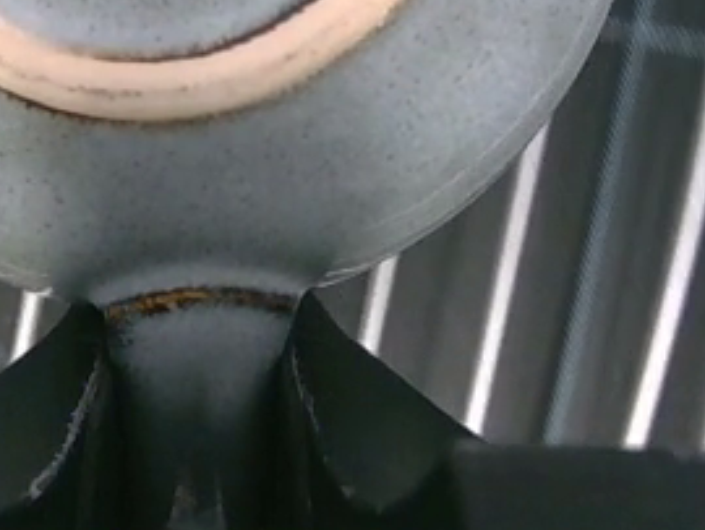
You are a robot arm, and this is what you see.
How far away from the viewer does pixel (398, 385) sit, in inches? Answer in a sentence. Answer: Pixel (398, 385) has a depth from the camera of 4.0 inches.
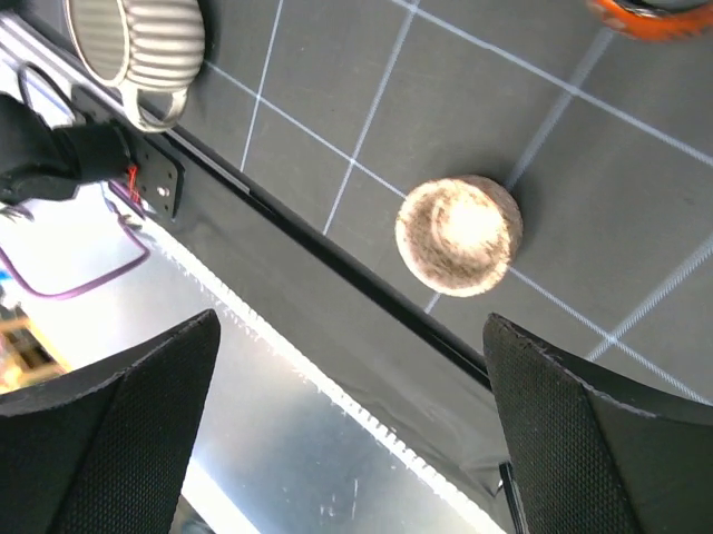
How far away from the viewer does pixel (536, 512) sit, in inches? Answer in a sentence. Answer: Pixel (536, 512) has a depth from the camera of 4.2 inches.
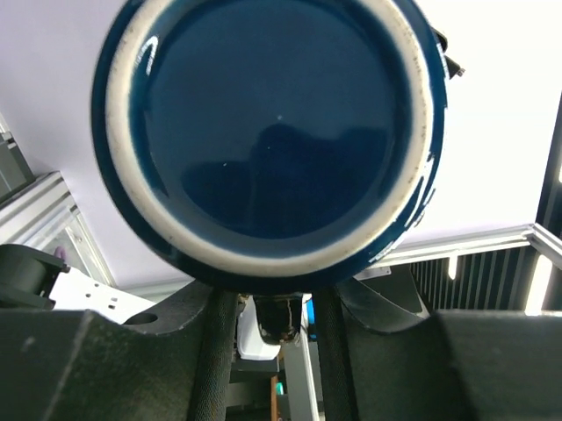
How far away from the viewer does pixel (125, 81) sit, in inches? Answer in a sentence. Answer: Pixel (125, 81) has a depth from the camera of 3.0 inches.
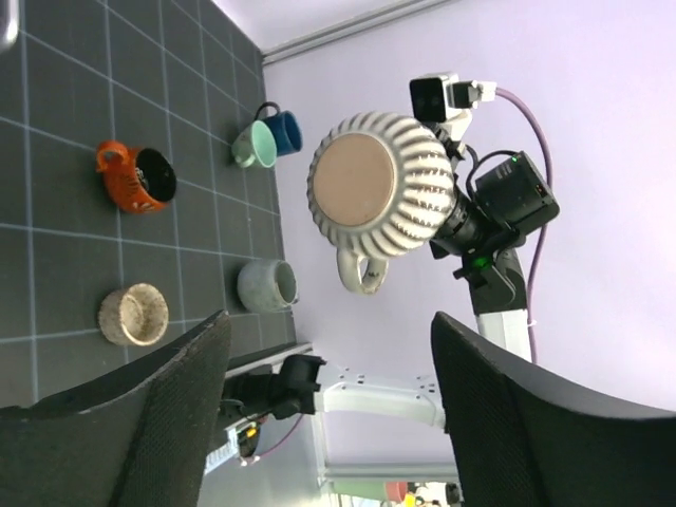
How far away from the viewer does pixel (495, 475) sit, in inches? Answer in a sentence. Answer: Pixel (495, 475) has a depth from the camera of 3.0 inches.
